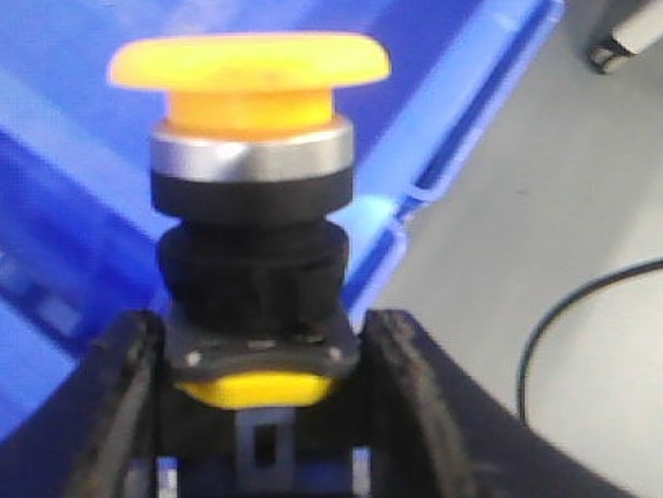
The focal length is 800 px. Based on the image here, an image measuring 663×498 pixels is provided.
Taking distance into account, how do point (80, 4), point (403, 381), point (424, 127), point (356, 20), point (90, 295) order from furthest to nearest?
point (356, 20) > point (80, 4) > point (90, 295) > point (424, 127) > point (403, 381)

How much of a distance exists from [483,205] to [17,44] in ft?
3.632

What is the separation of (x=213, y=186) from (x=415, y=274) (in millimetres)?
1241

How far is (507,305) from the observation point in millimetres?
1360

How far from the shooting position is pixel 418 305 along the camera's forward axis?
1312 mm

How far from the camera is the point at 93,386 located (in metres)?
0.098

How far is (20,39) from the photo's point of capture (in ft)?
1.406

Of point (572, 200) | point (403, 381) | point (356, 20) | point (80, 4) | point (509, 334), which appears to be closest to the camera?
point (403, 381)

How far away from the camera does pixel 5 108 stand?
226mm

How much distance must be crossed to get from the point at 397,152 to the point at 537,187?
1285mm

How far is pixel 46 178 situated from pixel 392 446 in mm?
173

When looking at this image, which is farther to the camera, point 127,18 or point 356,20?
point 356,20

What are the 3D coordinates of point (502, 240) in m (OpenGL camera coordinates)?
(0.293, 0.017, -1.418)

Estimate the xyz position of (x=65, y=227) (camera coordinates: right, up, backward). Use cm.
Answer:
(-9.2, 0.7, -27.0)

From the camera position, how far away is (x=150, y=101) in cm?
43.7

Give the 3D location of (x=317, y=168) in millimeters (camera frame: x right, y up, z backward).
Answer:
(-2, 11, -110)

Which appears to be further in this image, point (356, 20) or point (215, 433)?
point (356, 20)

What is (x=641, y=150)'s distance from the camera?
1.604m

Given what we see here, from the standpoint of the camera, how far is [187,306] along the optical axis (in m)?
0.118

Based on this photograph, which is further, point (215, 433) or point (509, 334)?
point (509, 334)

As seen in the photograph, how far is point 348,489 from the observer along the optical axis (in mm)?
122

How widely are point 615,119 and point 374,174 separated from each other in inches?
58.80

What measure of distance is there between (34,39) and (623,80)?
1.482 meters
